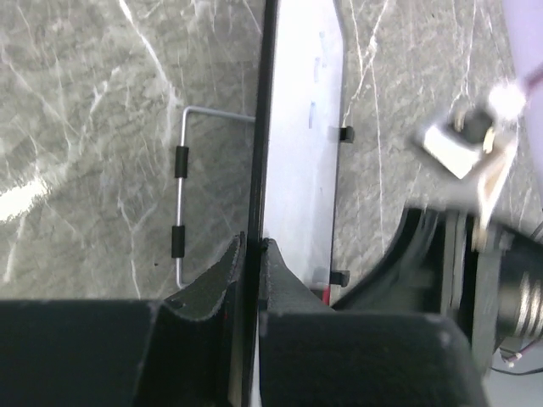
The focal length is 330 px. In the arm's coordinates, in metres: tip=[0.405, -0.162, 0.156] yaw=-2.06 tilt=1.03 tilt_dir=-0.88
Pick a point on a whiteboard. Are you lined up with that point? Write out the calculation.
Whiteboard: pixel (308, 63)
Going straight down, the gripper lands at: (169, 232)
Offset right in the image ≈ 0.050 m
Offset up in the image ≈ 0.108 m
Image right, in the arm's axes = (cos(yaw), sin(yaw)) = (cos(-2.06), sin(-2.06)) = (-0.470, -0.883)
Image up, in the arm's axes = (-sin(yaw), cos(yaw)) = (0.883, -0.470)
Move = offset right × image right + offset up × image up = 0.050 × (-0.470, -0.883) + 0.108 × (0.883, -0.470) = (0.072, -0.095) m
Target = tip + move = (0.405, -0.162) + (0.072, -0.095) = (0.477, -0.257) m
Length of the move = √(0.072² + (-0.095)²) = 0.119 m
Lined up (within 0.02 m)? 0.119 ≥ 0.02, so no
